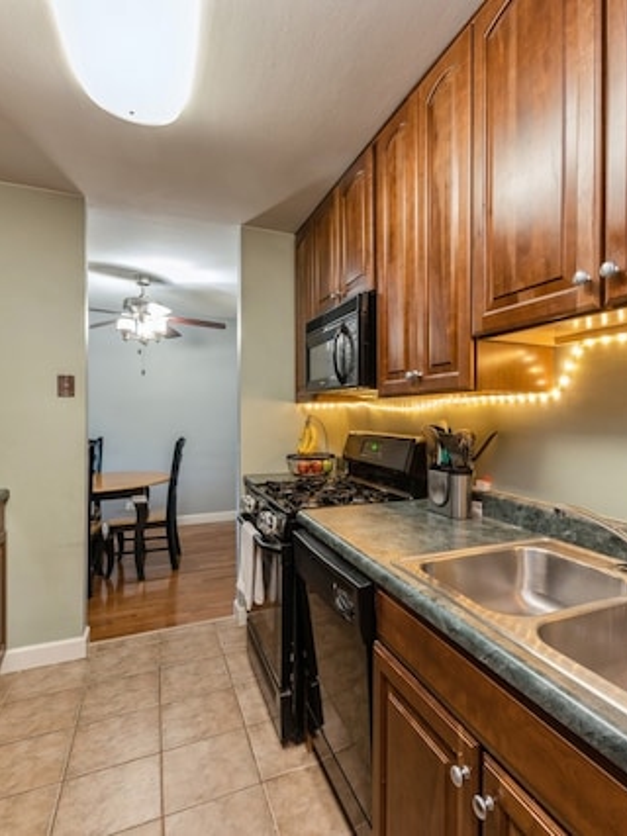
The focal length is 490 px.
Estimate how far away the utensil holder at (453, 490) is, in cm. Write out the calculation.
Opposite edges: (450, 468), (451, 518)
Real span ≈ 18.0 cm
Apparent span = √((451 - 450)² + (518 - 468)²) = 50 px
Depth = focal length · real span / apparent span = 490 · 18.0 / 50 = 176.4 cm
